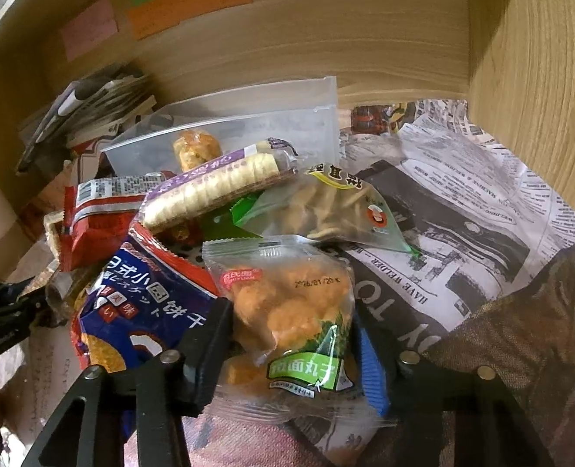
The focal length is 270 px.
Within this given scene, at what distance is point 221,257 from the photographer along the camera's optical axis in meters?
0.13

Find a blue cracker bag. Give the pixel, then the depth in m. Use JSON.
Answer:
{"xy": [142, 300], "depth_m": 0.113}

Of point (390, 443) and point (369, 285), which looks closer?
point (390, 443)

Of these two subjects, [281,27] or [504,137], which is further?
[281,27]

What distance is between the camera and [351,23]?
11.17 inches

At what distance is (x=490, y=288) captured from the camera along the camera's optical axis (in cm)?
11.8

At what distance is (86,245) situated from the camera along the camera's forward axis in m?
0.15

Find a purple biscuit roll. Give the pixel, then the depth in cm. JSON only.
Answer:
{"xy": [216, 187], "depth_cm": 14.9}

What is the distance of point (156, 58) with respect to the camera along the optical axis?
33.8 centimetres

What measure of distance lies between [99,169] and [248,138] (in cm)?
26.1

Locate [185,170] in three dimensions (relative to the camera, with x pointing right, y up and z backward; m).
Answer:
(-0.075, 0.047, -0.185)

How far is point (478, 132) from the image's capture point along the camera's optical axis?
0.29m

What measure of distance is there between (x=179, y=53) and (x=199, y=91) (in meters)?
0.08

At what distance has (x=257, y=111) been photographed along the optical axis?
39.1cm

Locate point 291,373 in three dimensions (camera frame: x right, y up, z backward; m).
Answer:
(0.001, -0.049, -0.085)

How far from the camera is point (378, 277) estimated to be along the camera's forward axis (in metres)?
0.15

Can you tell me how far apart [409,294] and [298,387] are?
0.08 m

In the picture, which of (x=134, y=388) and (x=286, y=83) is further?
(x=286, y=83)

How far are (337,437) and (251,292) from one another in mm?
70
